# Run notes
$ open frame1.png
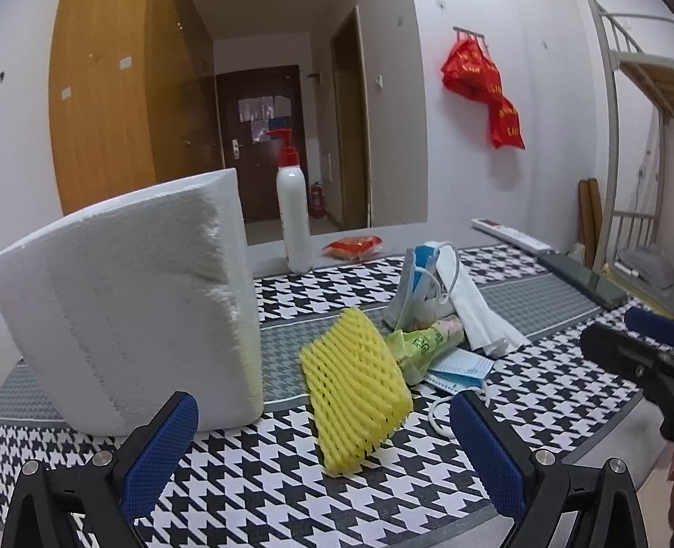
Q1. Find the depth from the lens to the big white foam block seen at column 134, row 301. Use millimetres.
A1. 133 mm.

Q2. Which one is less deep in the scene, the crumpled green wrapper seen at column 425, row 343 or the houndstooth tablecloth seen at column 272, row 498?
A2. The houndstooth tablecloth.

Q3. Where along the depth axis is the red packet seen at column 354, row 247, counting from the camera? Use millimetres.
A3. 451 mm.

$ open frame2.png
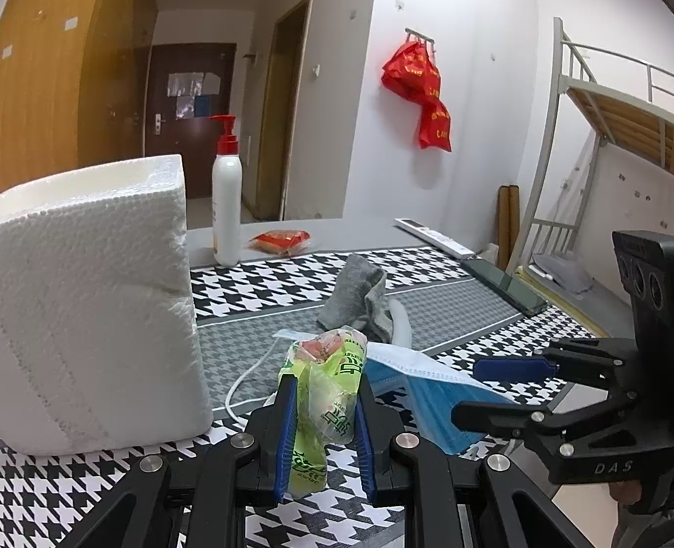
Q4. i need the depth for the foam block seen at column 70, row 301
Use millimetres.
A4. 93 mm.

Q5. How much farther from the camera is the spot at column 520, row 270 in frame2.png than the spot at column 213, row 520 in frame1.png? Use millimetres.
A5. 1273 mm.

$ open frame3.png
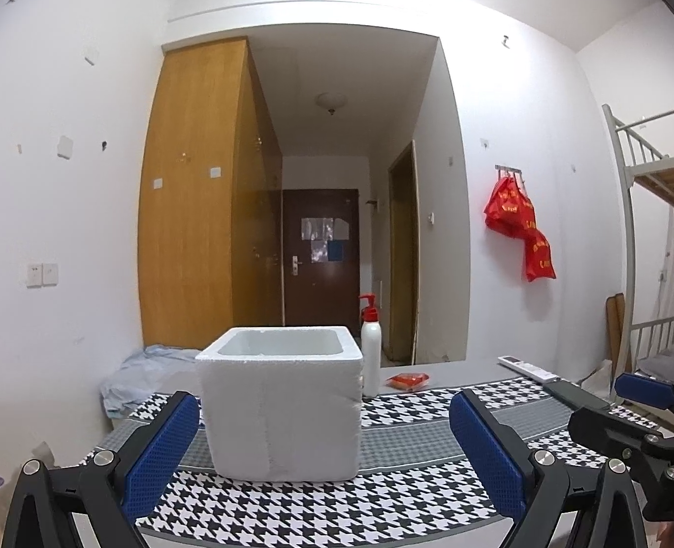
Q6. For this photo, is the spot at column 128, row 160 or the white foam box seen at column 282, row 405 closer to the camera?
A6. The white foam box seen at column 282, row 405.

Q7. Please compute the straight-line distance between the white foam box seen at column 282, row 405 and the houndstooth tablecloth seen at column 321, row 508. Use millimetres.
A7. 127 mm.

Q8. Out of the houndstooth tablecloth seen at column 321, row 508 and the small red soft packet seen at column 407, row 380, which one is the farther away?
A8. The small red soft packet.

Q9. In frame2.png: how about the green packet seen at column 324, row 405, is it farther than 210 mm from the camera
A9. No.

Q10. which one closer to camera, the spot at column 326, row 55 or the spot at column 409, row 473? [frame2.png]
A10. The spot at column 409, row 473.

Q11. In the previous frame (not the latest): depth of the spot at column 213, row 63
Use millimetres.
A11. 2797 mm.

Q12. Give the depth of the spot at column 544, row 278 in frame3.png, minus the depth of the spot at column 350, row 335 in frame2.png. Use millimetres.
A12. 1436 mm.

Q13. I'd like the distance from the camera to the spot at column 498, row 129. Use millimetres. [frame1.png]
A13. 1271 mm.

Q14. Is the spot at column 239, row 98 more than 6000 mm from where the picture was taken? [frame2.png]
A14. No.

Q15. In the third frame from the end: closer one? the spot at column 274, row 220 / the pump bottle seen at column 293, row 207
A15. The pump bottle seen at column 293, row 207.

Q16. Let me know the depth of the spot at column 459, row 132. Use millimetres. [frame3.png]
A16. 1535 mm.

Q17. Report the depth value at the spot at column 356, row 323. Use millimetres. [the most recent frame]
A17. 4184 mm.

